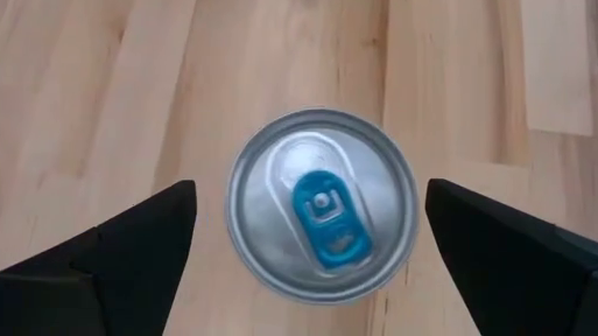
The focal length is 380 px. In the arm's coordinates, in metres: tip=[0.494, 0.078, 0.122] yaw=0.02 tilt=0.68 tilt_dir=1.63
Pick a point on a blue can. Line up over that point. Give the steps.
Blue can: at (321, 205)
Where the gripper would land: (317, 192)
Offset right in the image ~ 0.001 m
Offset up in the image ~ -0.005 m
Image right, in the arm's axes = (cos(yaw), sin(yaw)) = (cos(0.02), sin(0.02)) = (1.000, 0.020)
Image up, in the arm's axes = (-sin(yaw), cos(yaw)) = (-0.020, 1.000)
Move = offset right * image right + offset up * image up = 0.001 * (1.000, 0.020) + (-0.005) * (-0.020, 1.000) = (0.001, -0.005) m
Target = tip + move = (0.494, 0.078) + (0.001, -0.005) = (0.495, 0.073) m
Distance to move = sqrt(0.001**2 + (-0.005)**2) = 0.005 m
Lined up before the move (within 0.02 m)? 0.005 < 0.02, so yes
